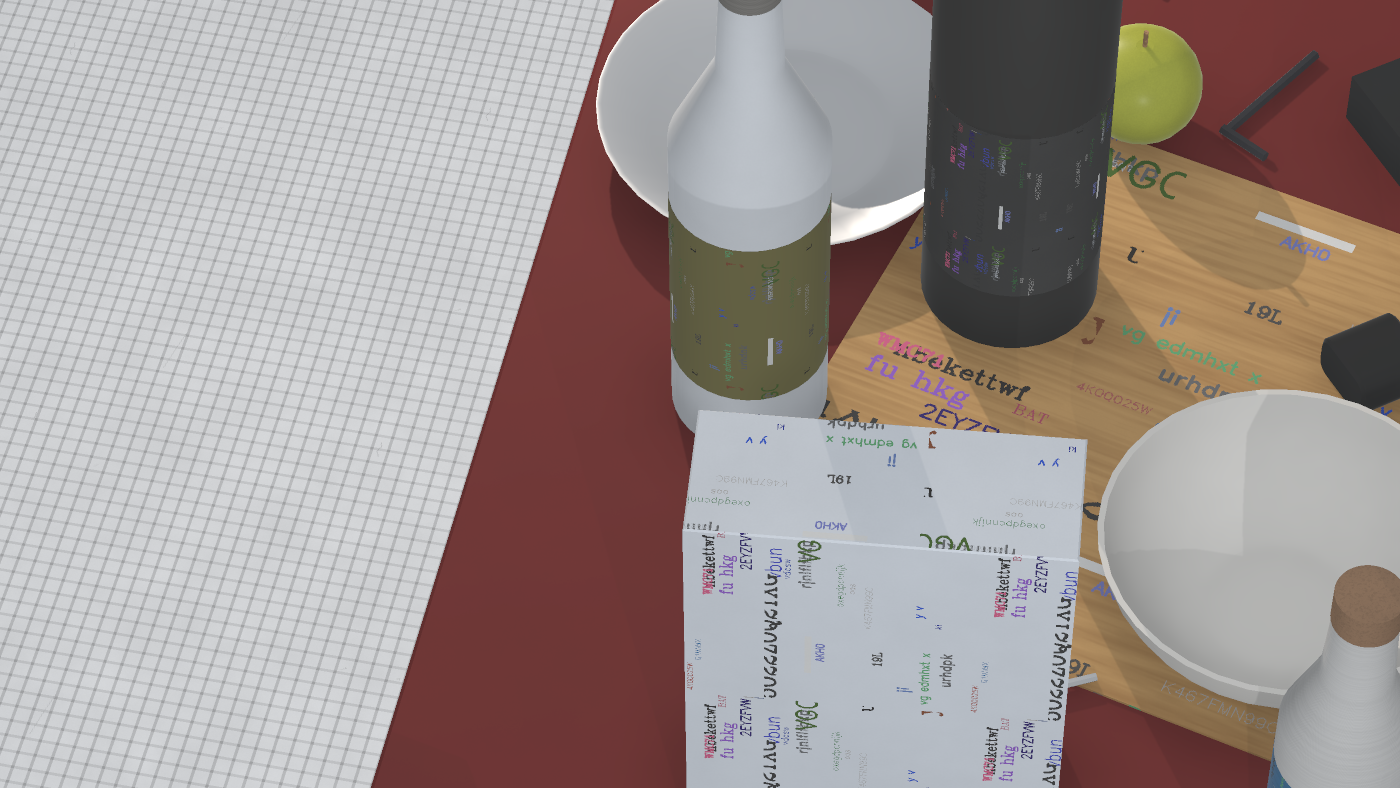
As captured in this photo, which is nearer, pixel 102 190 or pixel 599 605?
pixel 599 605

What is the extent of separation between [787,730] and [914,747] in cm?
5.7

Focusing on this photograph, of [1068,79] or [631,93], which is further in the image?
[631,93]

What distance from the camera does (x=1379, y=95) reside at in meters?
2.43

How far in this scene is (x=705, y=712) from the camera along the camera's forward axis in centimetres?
212.6

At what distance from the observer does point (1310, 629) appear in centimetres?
225.9

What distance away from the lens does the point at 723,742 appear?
2143 mm

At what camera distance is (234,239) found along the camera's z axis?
3.56 m

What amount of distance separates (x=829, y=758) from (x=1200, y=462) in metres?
0.26

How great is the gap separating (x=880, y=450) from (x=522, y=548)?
0.30m

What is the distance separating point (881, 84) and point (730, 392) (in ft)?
0.82

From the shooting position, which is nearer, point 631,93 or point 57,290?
point 631,93

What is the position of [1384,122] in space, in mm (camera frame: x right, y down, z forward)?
(345, -137, 2426)

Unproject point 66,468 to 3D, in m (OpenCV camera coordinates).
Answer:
(-0.450, 0.053, 3.424)

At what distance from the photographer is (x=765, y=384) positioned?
229.3 centimetres

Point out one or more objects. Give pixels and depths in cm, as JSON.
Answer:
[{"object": "box", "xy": [877, 604], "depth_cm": 204.9}, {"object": "bowl", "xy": [1249, 532], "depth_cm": 229.3}]

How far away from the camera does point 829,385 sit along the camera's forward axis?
2.36 meters

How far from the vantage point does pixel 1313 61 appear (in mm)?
2486
